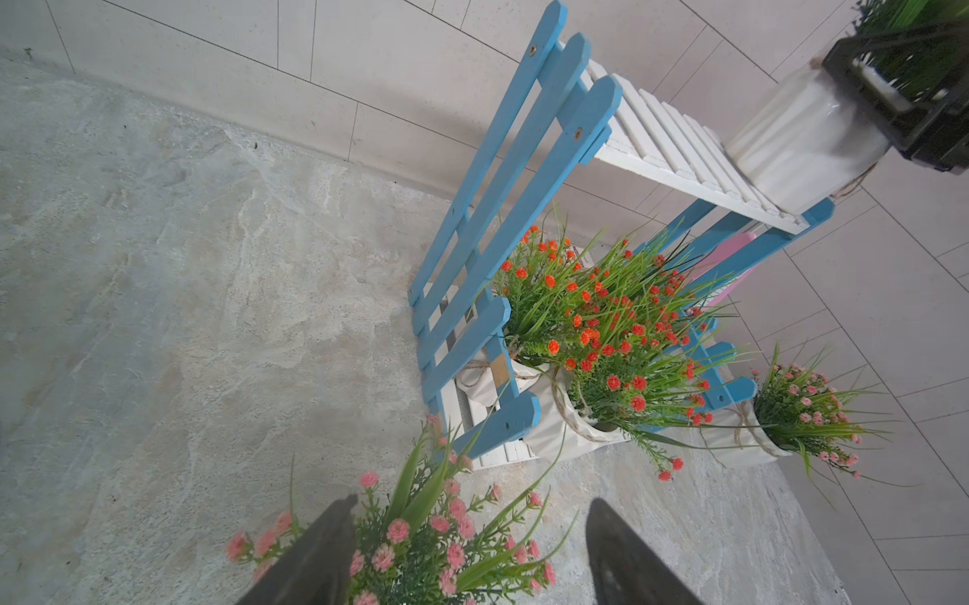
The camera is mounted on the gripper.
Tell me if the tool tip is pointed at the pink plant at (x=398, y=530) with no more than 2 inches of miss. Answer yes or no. No
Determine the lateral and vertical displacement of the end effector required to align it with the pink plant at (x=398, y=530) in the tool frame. Left by 1.4 inches, down by 2.9 inches
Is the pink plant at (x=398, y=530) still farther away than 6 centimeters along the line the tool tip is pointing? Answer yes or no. No
